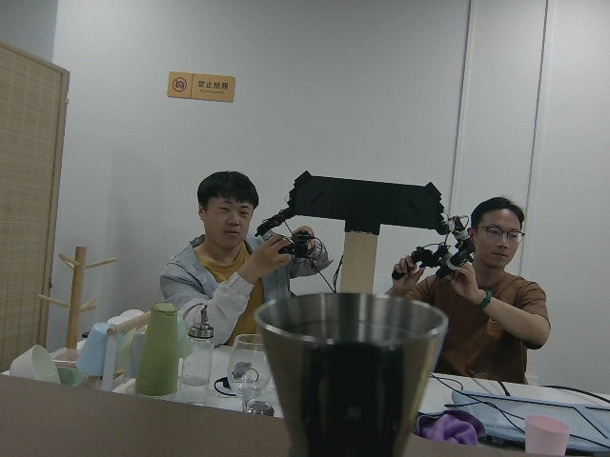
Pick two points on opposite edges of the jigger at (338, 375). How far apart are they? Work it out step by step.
Real span ≈ 9.5 cm
Endpoints: (273, 375), (428, 375)
Span in the image = 428 − 273 = 155 px
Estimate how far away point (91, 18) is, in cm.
272.9
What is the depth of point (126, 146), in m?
2.697
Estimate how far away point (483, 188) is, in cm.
254.3
